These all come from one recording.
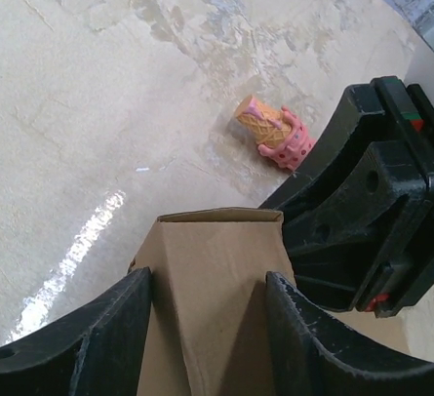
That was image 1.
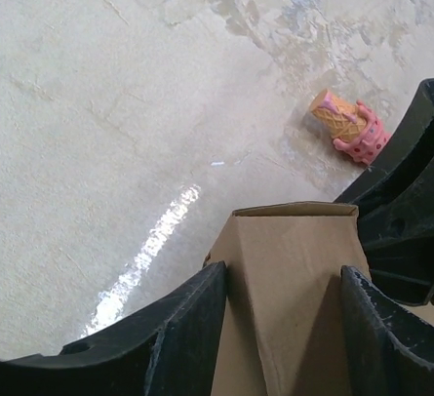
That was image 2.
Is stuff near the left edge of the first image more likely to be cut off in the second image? no
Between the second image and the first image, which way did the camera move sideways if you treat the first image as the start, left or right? left
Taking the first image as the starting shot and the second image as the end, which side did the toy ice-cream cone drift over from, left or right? left
